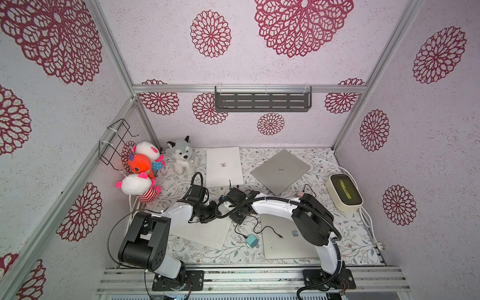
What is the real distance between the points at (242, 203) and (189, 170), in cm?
50.5
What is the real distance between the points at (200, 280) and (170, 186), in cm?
51.7
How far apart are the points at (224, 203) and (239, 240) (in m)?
0.186
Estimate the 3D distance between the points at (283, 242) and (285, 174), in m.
0.396
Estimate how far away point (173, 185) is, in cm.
105.6
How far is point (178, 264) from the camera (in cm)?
64.6
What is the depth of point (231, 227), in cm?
90.0
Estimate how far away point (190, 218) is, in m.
0.665
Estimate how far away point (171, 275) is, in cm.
61.3
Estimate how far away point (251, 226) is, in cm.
90.4
